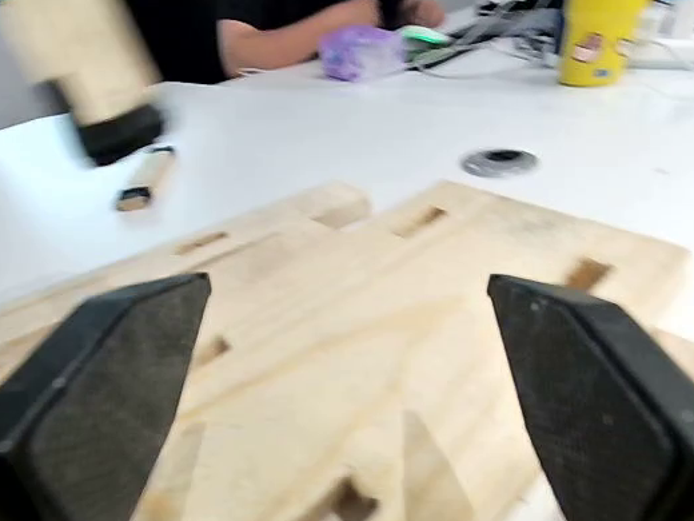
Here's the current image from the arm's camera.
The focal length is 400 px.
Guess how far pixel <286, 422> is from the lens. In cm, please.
about 12.9 cm
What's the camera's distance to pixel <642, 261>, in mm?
about 175 mm
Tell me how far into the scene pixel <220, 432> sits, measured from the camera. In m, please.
about 0.129 m
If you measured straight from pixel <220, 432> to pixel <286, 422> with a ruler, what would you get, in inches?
about 0.8 in
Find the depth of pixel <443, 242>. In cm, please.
about 20.5 cm
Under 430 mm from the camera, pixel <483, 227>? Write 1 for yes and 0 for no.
1
